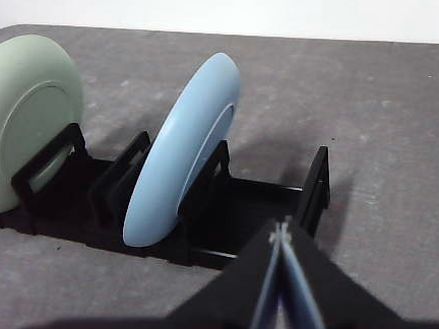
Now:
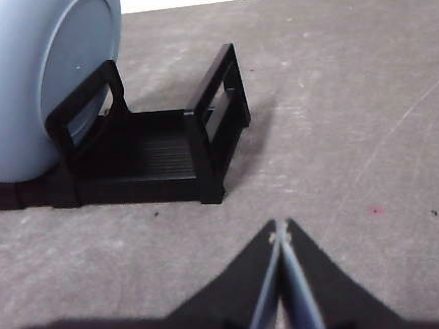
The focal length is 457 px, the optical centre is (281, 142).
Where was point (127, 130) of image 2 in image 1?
[226, 192]
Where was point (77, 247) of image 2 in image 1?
hidden
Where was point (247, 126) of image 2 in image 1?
[326, 208]
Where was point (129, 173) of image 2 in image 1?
[229, 241]
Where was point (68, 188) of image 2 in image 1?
[184, 252]
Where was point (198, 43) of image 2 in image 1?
[285, 91]
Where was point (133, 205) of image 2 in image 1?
hidden
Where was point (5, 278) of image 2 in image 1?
hidden
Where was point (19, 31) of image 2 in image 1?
[179, 162]
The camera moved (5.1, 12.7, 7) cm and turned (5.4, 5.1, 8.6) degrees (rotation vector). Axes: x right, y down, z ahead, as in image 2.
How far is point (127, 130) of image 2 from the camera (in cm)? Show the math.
Same point in image 1: (226, 192)
Lens distortion: small
Corrected for the turn = (226, 192) rotated by (-5.4, -5.1, -8.6) degrees = (195, 248)
Disparity in y = 248 − 130 = 118 px
Pixels from centre = 248 − 142 = 106 px
Depth = (focal length × move down − pixels from centre × move ahead) / disparity = (457 × 12.7 − 106 × 7) / 118 = (5803.9 − 742) / 118 = 5061.9 / 118 = 42.9 cm
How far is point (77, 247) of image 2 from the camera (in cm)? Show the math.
Same point in image 1: hidden, so can't triangulate
Estimated depth ≈ 32.1 cm
